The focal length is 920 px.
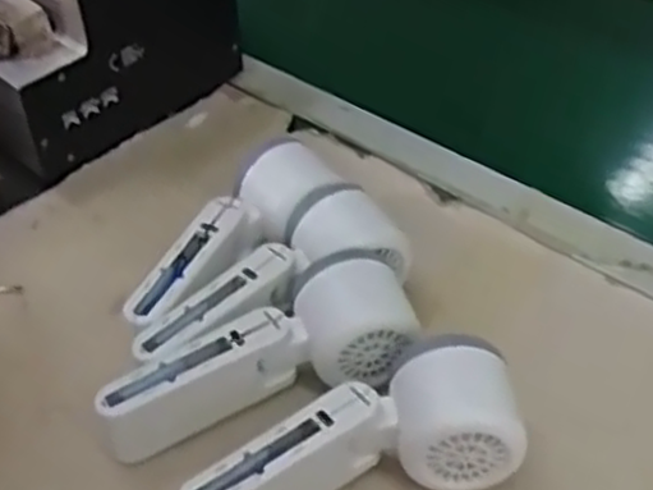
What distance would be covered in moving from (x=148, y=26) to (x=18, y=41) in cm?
8.4

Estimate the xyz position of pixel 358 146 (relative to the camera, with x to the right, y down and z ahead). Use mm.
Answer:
(21, -66, 618)

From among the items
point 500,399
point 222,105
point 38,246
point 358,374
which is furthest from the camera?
point 222,105

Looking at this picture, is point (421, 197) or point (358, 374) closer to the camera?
point (358, 374)

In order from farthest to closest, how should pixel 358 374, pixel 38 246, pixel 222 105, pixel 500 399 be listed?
pixel 222 105 > pixel 38 246 > pixel 358 374 > pixel 500 399

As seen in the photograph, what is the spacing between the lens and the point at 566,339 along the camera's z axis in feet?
1.64

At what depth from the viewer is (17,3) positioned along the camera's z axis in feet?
1.98

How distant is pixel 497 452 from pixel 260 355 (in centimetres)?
12.3

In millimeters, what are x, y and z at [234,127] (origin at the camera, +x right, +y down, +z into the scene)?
(-65, -83, 642)

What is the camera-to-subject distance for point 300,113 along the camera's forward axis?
648 millimetres

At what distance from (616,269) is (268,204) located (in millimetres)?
206

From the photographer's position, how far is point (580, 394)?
0.47 m

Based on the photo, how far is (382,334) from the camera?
0.45 meters

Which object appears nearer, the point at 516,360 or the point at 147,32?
the point at 516,360

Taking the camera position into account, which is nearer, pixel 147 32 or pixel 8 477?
pixel 8 477

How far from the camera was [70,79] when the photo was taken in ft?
1.86

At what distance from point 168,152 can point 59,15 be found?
0.11 m

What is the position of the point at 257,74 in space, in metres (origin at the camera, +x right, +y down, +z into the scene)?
(-0.052, -0.128, 0.685)

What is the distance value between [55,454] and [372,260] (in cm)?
19.0

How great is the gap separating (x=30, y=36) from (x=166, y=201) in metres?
0.14

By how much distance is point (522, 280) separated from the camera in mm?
530

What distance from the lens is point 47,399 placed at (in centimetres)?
45.5

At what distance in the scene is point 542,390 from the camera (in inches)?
18.67
